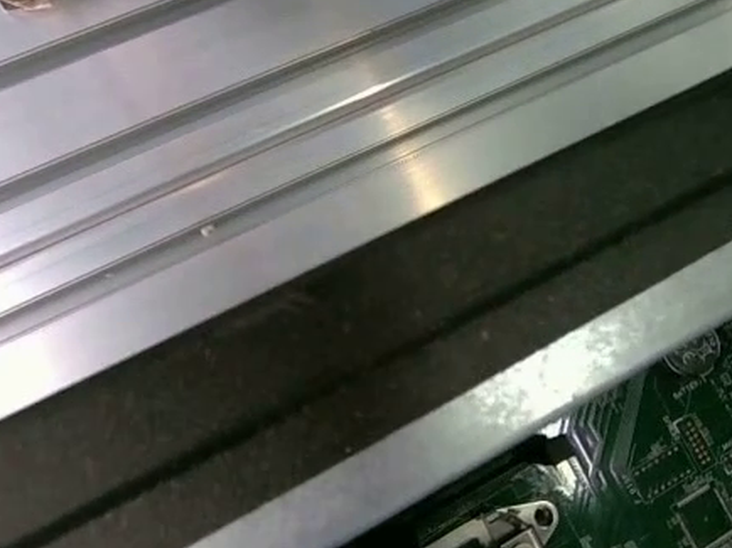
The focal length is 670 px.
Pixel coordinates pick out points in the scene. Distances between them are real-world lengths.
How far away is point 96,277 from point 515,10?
179 mm

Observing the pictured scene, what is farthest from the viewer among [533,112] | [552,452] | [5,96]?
[533,112]

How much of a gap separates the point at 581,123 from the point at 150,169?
154 millimetres

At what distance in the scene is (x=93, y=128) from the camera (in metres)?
0.221

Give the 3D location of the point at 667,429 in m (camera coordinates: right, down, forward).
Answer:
(0.094, 0.048, 0.208)

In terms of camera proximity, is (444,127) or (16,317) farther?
(444,127)

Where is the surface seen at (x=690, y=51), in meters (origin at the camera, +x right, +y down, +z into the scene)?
(0.126, -0.087, 0.259)

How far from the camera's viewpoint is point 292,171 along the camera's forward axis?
0.750 ft

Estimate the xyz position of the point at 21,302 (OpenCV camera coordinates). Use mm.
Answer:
(-108, 9, 207)

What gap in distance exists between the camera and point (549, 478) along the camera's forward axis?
0.199 m

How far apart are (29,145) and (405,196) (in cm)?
12.6

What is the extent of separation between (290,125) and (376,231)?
0.157 ft

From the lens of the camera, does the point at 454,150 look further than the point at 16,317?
Yes

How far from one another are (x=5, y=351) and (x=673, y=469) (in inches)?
8.24

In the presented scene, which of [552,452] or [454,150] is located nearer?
[552,452]

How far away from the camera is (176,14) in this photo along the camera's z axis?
0.764 ft

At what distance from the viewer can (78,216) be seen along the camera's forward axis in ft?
0.708

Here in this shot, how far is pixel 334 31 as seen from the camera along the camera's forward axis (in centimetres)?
24.1

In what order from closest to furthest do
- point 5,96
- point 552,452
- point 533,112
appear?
1. point 552,452
2. point 5,96
3. point 533,112

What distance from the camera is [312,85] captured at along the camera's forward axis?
236mm

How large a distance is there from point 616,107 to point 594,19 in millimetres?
37

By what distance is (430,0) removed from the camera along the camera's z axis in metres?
0.248

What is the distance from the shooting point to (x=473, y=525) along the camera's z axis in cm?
19.1
